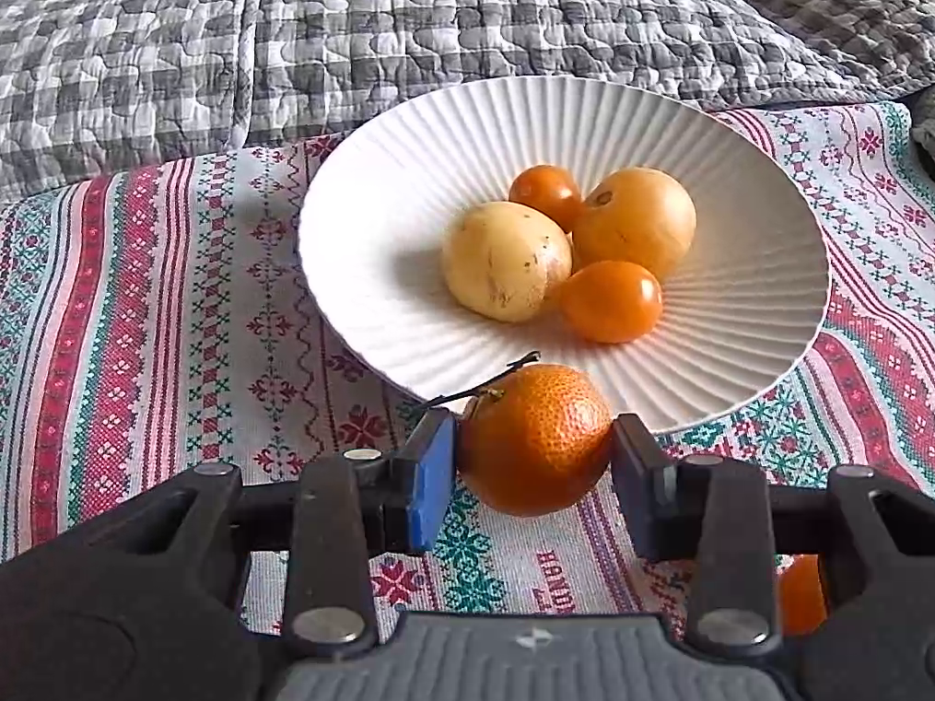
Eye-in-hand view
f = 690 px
**depth of the orange tomato-like fruit at [534, 442]**
140 mm

**To pick up the orange tomato-like fruit at [534, 442], how wide is it across?**
35 mm

**Find the depth of the white ribbed plate at [749, 292].**
263 mm

**How far from the camera would you say the cloth at [17, 368] is?**
227 mm

